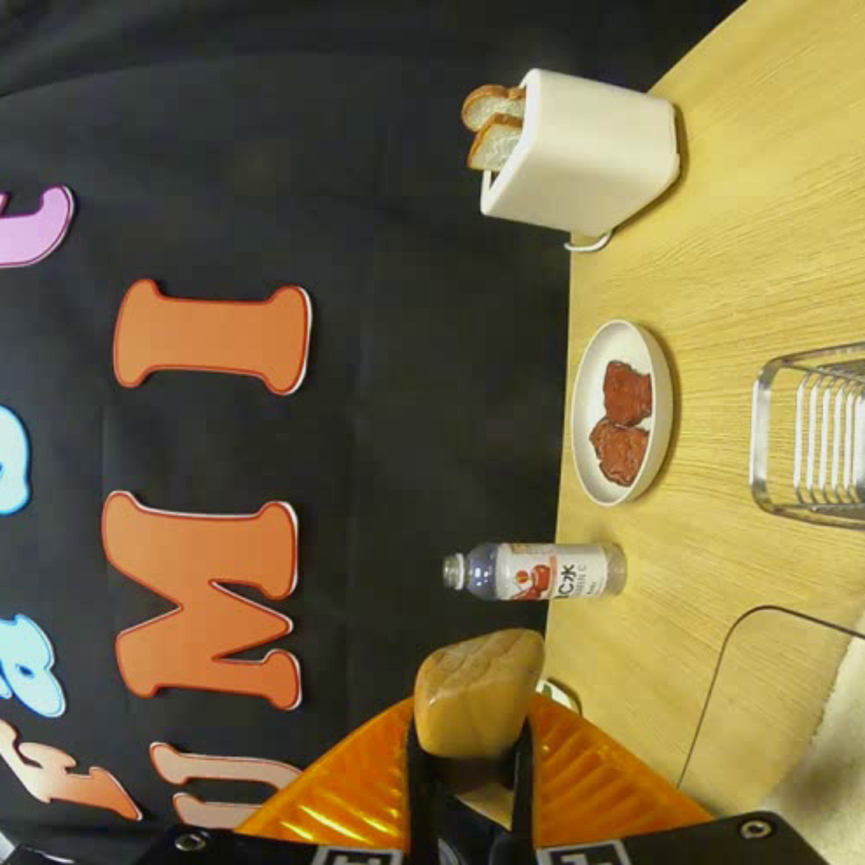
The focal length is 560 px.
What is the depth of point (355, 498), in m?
0.780
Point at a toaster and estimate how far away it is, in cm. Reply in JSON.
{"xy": [581, 154], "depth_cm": 42.1}
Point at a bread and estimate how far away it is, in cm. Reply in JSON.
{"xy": [481, 692], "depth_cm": 10.5}
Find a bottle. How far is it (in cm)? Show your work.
Pixel: (537, 570)
Opposite edges: (442, 573), (621, 573)
Size in pixels = 621 − 442 = 179 px
Real size ≈ 18.8 cm
Distance = focal length × real size ÷ size in pixels = 560 × 18.8 ÷ 179 = 58.8 cm
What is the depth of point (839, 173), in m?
0.266
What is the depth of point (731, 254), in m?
0.411
